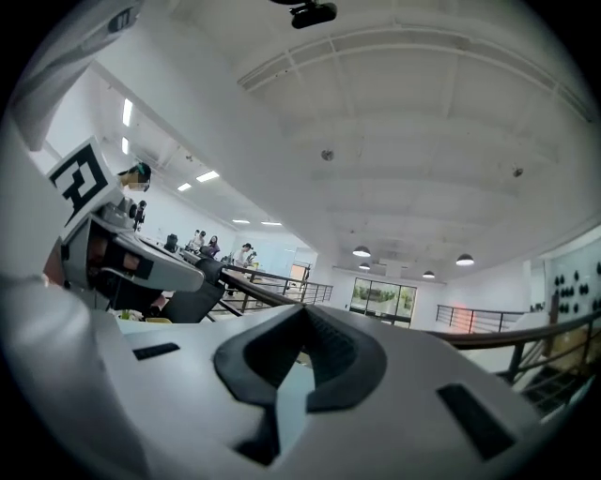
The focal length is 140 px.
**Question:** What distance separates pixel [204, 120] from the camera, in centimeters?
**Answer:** The camera is 126cm from pixel [204, 120].

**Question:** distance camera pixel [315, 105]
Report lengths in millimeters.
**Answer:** 1838mm from the camera.

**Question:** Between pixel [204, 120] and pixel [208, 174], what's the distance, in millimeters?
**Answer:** ~2141mm

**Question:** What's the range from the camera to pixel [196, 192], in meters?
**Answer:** 5.38m from the camera.

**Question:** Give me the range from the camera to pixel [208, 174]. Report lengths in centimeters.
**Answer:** 304cm from the camera.

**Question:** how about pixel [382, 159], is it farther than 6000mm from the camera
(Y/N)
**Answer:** N

